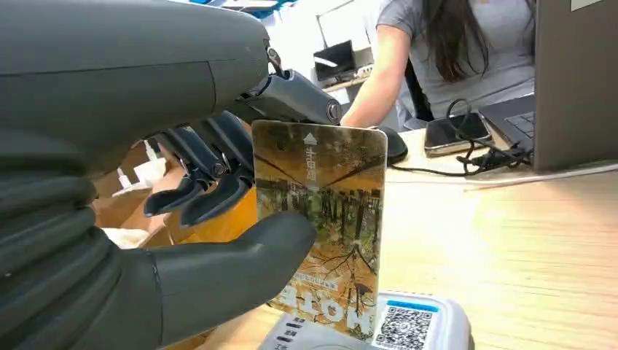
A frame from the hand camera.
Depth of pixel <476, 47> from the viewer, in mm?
535 millimetres.
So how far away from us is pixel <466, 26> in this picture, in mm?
524 millimetres.
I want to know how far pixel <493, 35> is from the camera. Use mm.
520 millimetres.
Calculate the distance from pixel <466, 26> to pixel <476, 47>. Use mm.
39 millimetres.
